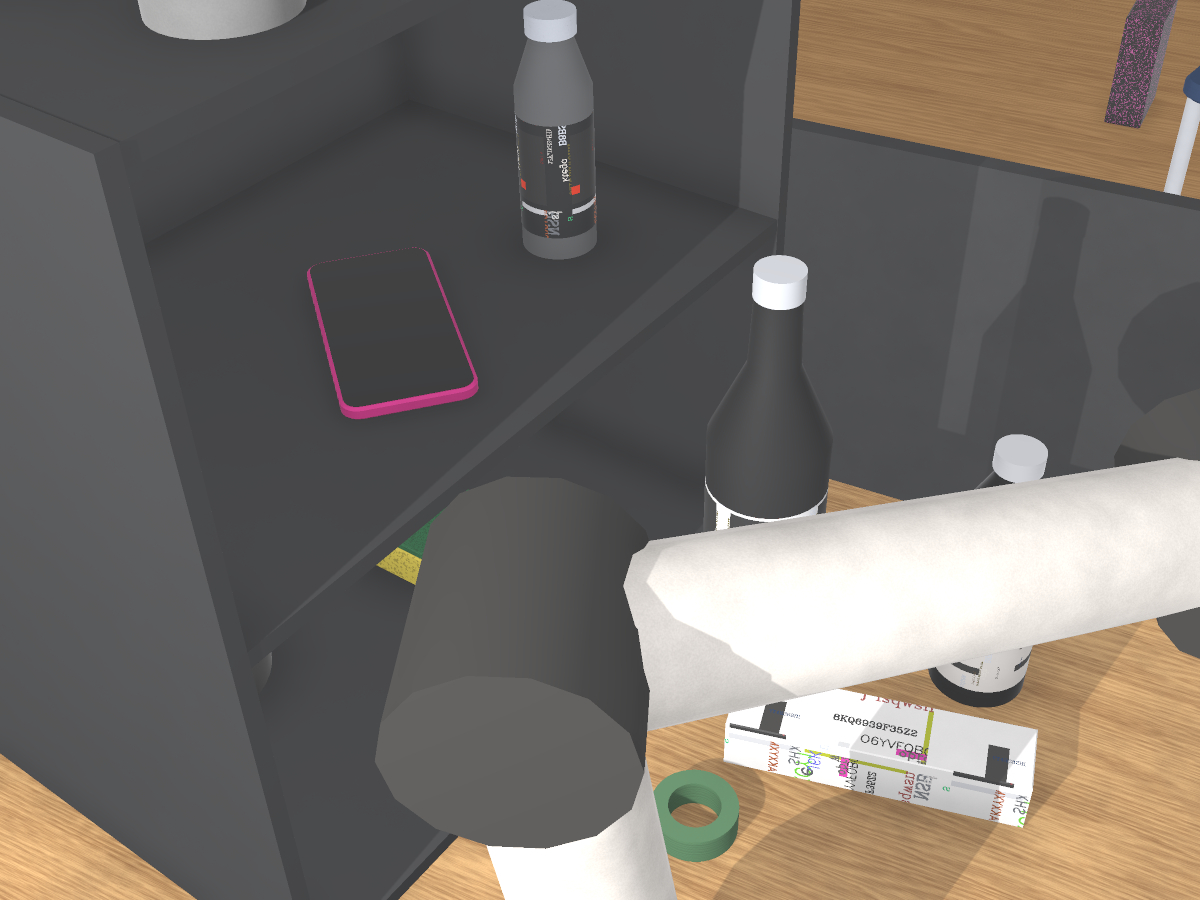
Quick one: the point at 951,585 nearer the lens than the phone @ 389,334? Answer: yep
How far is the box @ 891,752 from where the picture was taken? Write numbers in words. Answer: eighty-seven centimetres
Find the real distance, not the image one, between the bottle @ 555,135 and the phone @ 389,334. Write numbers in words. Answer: fifteen centimetres
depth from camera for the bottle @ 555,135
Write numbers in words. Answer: eighty-four centimetres
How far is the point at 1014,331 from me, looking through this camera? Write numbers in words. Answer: one hundred thirty-four centimetres
